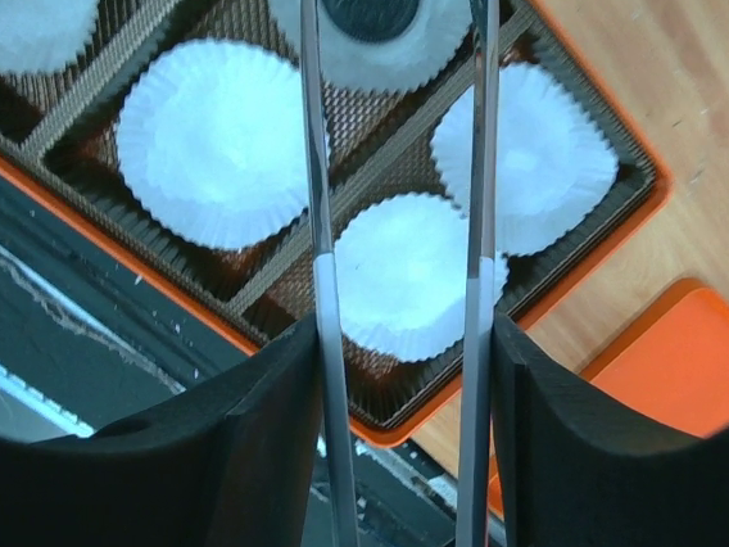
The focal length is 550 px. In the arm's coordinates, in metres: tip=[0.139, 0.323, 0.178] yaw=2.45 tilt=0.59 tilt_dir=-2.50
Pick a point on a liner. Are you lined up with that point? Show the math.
Liner: pixel (437, 41)
Spot straight below the gripper: (375, 209)
Gap right in the picture ≈ 0.031 m
Gap up in the picture ≈ 0.083 m
Picture right, in the arm's axes = (cos(yaw), sin(yaw)) = (cos(2.45), sin(2.45)) = (-0.770, 0.638)
Picture up, in the arm's axes = (-sin(yaw), cos(yaw)) = (-0.638, -0.770)
Move = gap right · picture right + gap up · picture up = 0.031 · (-0.770, 0.638) + 0.083 · (-0.638, -0.770) = (-0.077, -0.044) m
Goal = tip + move = (0.139, 0.323) + (-0.077, -0.044) = (0.062, 0.279) m
Distance to move = √((-0.077)² + (-0.044)²) = 0.089 m
Lined up (within 0.02 m)? 0.089 ≥ 0.02, so no
